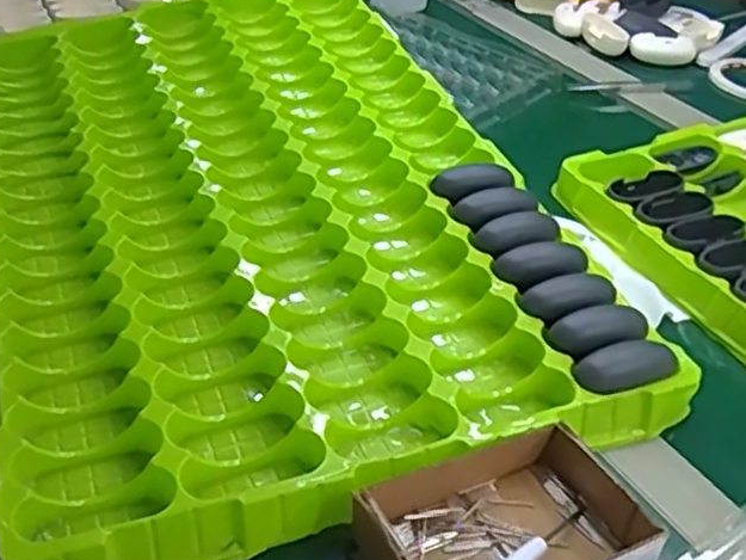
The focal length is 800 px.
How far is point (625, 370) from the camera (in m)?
0.449
